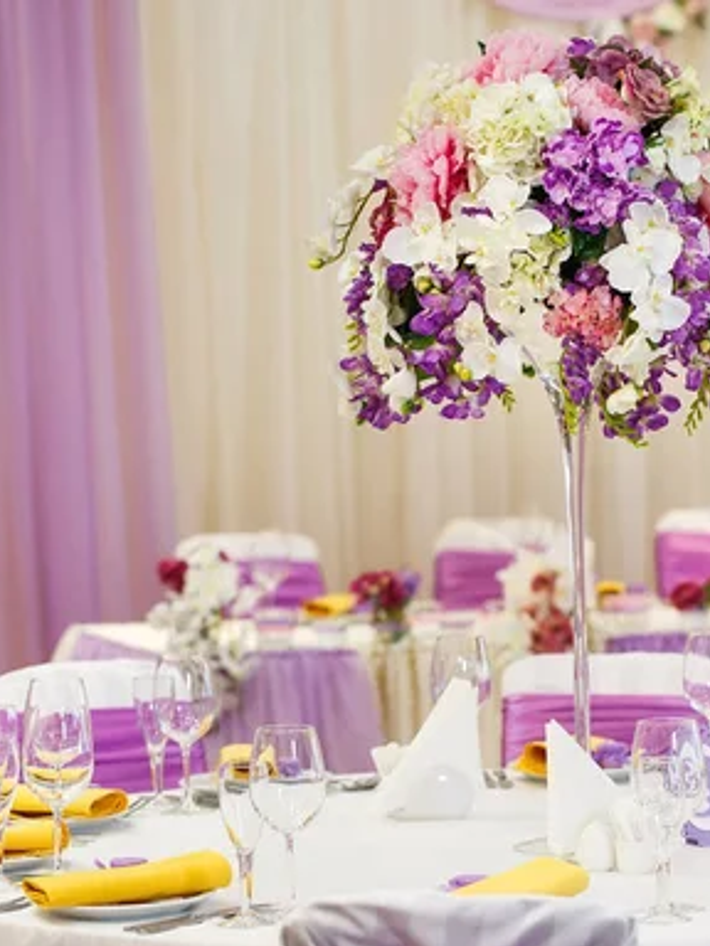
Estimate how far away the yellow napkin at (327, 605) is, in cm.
585.5
